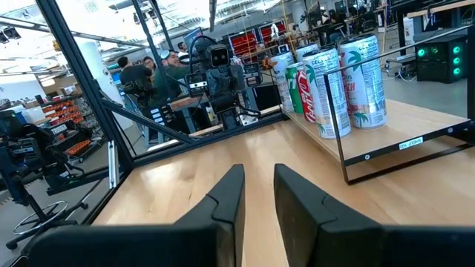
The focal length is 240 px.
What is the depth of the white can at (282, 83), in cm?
64.9
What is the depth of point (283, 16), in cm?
387.1
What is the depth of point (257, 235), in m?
0.336
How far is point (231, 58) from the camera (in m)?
0.610
